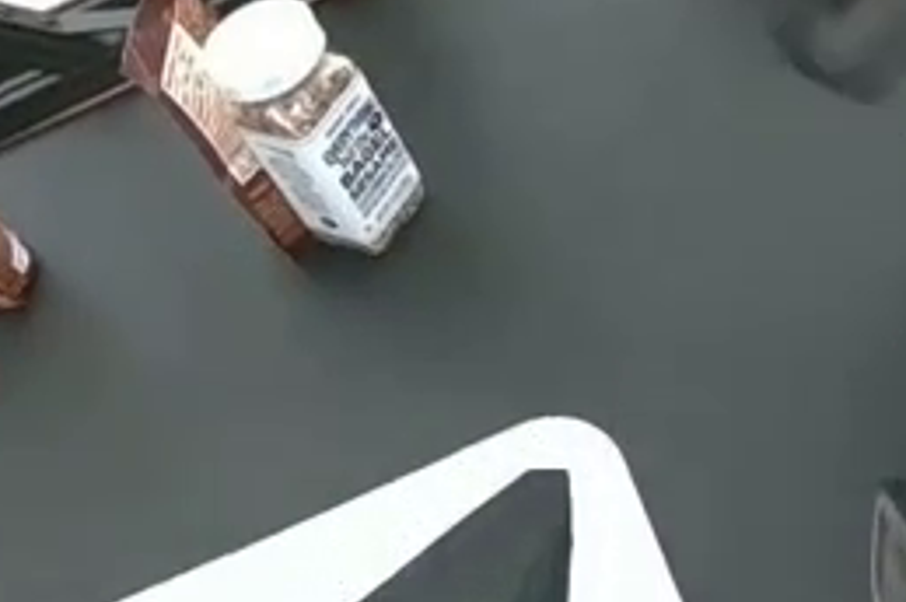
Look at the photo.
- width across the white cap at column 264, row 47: 4.3 centimetres
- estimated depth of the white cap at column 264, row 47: 42.3 centimetres
